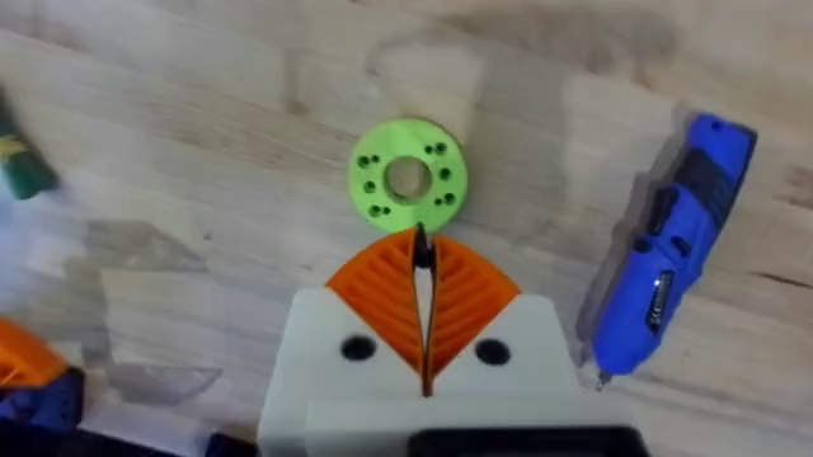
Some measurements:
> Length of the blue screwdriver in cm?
23.3
